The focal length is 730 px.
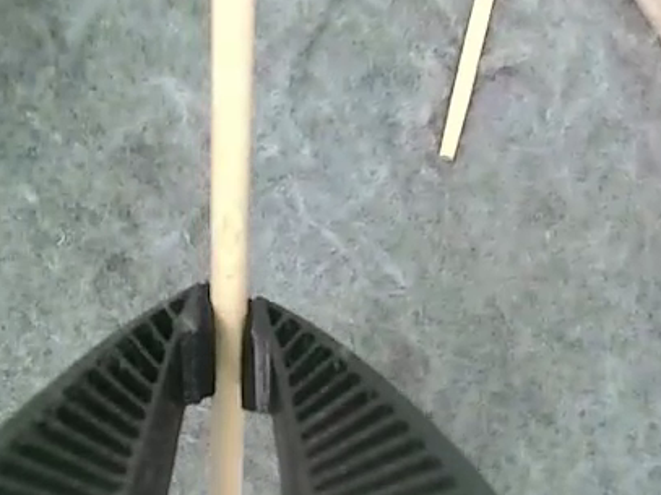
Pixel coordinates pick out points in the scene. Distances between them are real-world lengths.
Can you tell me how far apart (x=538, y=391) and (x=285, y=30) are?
0.138 meters

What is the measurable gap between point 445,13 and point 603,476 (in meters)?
0.156

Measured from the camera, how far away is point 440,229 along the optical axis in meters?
0.231

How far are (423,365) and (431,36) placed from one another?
10.4cm

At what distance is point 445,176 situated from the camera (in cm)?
23.2

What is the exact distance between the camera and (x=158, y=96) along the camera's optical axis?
208mm

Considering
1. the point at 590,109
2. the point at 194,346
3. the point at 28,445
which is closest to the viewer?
the point at 28,445

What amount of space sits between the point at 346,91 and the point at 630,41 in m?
0.103

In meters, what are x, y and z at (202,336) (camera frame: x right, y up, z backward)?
(-0.021, -0.015, -0.119)

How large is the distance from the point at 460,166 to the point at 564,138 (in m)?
0.038

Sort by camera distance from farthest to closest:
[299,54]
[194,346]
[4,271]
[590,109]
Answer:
[590,109]
[299,54]
[4,271]
[194,346]

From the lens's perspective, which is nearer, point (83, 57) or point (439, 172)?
point (83, 57)

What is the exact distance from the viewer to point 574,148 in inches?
9.64

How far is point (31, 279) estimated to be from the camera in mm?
198

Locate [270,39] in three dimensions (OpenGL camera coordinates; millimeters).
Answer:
(-18, 63, -218)

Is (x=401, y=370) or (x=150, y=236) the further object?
(x=401, y=370)

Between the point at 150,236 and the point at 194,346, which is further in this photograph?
the point at 150,236

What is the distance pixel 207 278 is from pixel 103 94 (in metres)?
0.061

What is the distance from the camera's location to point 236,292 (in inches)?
5.01

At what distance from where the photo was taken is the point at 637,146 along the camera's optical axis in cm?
25.1

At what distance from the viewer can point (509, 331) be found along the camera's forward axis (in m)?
0.237

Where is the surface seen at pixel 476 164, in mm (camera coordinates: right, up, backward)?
(46, 26, -235)

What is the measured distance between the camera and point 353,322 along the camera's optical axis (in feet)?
0.729
